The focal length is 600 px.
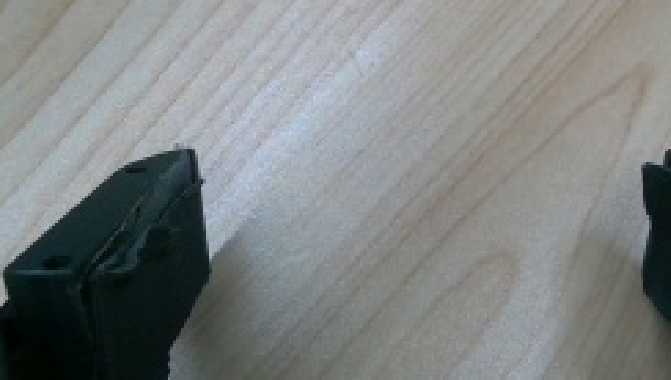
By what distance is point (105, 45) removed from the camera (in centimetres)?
12.7

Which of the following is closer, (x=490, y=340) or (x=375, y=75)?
(x=490, y=340)

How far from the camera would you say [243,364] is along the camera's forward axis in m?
0.096

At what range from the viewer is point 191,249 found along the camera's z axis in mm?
87

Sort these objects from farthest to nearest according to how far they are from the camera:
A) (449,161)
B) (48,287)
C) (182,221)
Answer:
(449,161)
(182,221)
(48,287)

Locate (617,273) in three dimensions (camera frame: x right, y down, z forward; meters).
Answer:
(0.048, 0.014, 0.098)

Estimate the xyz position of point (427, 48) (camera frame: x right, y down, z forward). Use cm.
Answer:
(1.9, -2.9, 12.1)

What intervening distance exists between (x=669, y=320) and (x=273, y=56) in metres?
0.088

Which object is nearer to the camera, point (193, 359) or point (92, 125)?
point (193, 359)

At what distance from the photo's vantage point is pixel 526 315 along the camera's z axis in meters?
0.096

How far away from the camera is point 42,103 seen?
121mm

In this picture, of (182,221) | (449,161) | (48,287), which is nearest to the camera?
(48,287)

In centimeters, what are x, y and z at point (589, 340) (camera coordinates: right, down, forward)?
(4.1, 2.4, 9.3)

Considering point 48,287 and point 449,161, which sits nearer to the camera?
point 48,287

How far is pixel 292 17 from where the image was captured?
127 mm

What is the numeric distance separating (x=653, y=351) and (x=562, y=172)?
0.034 m

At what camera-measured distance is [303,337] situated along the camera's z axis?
97 millimetres

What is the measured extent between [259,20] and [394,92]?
3.3cm

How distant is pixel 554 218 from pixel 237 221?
0.056m

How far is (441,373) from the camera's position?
93 mm

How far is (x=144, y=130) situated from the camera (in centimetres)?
11.7

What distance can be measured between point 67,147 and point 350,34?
59mm
